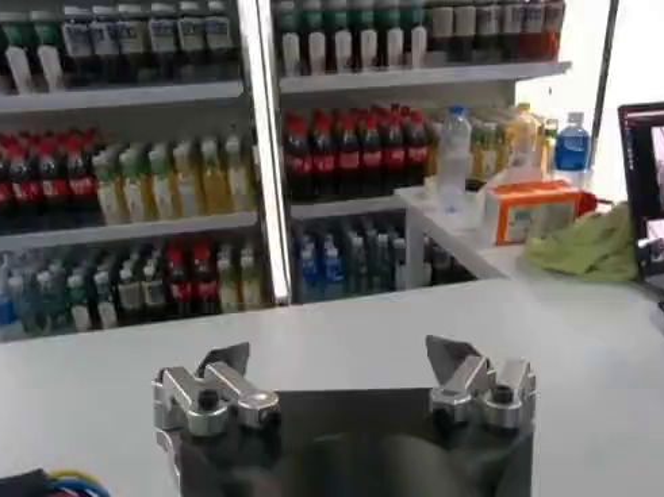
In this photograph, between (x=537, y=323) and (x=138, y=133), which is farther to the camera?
(x=138, y=133)

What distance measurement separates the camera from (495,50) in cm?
133.0

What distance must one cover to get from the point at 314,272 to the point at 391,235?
0.295 meters

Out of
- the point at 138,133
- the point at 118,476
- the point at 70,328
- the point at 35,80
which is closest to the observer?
the point at 118,476

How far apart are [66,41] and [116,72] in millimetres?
129

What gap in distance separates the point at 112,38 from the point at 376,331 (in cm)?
108.6

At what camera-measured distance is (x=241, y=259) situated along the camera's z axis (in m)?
1.388

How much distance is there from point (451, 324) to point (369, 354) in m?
0.117

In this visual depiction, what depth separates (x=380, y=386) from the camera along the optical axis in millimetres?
454

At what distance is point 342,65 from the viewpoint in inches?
50.00

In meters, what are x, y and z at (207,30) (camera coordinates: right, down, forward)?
(-0.330, -0.579, 1.190)

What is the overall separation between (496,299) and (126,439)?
472 mm

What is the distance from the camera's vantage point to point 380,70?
4.208 feet

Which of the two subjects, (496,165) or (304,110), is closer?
(496,165)

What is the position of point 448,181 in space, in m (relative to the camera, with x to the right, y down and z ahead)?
(0.253, -0.145, 0.975)

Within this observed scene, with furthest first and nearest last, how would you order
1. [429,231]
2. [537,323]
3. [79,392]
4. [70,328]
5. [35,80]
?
[70,328] → [35,80] → [429,231] → [537,323] → [79,392]

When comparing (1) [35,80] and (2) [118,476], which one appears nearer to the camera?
(2) [118,476]

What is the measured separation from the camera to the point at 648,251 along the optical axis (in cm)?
61.6

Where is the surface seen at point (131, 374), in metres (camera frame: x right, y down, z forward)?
(-0.219, 0.138, 0.483)

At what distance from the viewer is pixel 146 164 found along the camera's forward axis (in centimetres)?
127.6

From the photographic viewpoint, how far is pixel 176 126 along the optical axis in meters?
1.540

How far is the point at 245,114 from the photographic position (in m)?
1.567

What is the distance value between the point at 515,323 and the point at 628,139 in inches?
12.35
